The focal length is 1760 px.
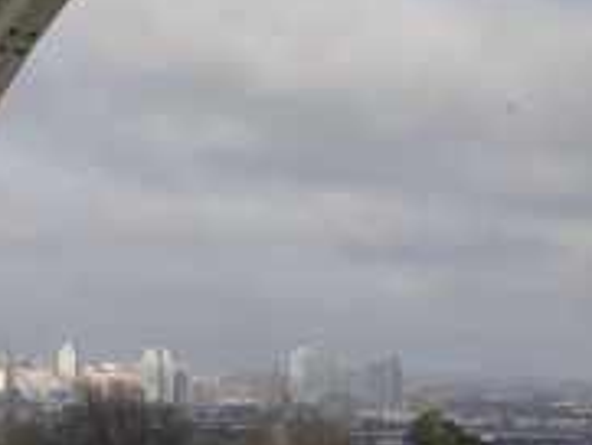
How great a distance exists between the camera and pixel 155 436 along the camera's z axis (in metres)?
79.4

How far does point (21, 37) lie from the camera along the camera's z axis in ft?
125

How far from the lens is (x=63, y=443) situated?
3184 inches

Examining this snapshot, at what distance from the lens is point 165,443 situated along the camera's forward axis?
7953cm

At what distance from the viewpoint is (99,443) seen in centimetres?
7650
